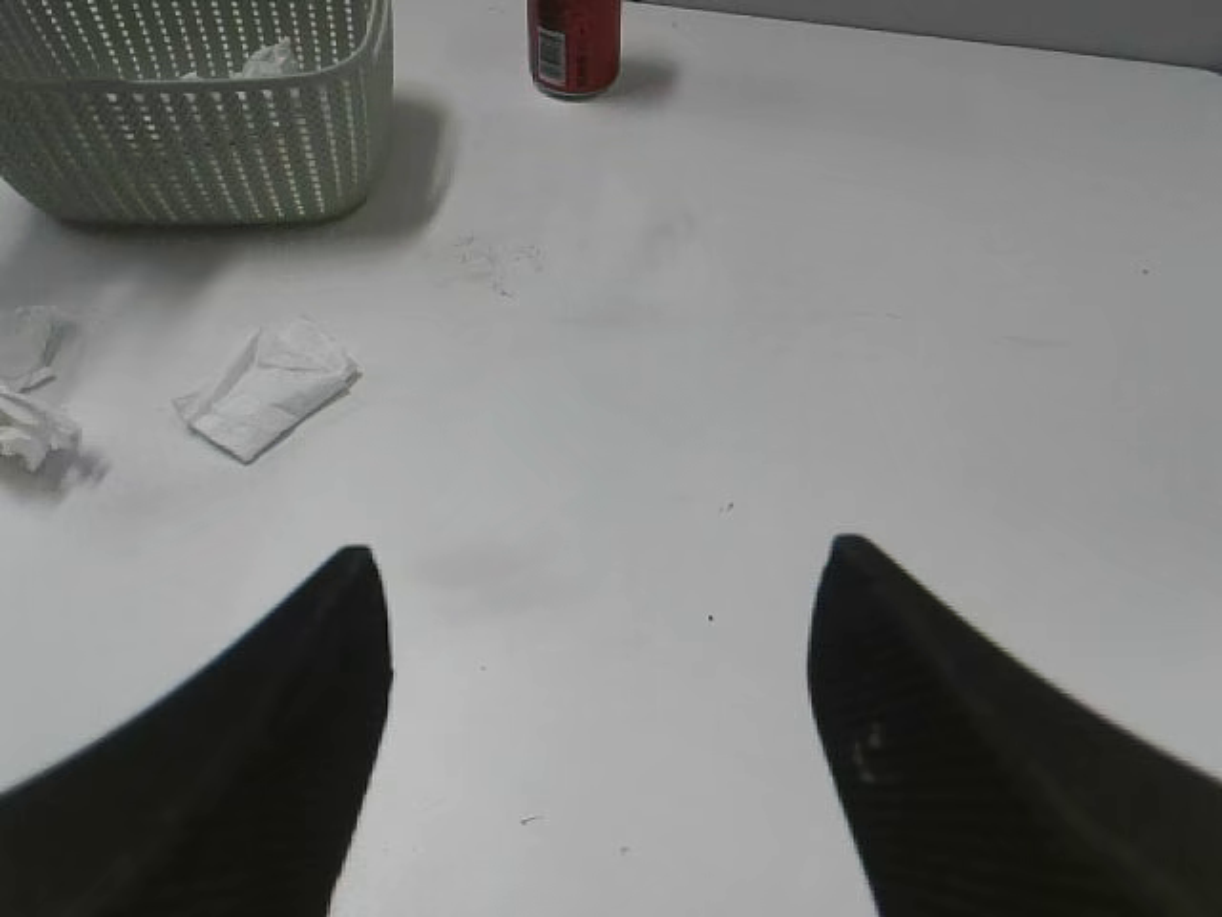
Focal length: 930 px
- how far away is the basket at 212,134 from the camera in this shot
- 42.7 cm
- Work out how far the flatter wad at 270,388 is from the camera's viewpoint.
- 40.4 cm
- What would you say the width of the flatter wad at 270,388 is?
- 4.0 cm
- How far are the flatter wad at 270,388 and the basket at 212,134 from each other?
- 12.3 cm
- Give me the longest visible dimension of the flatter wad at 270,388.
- 6.8 cm
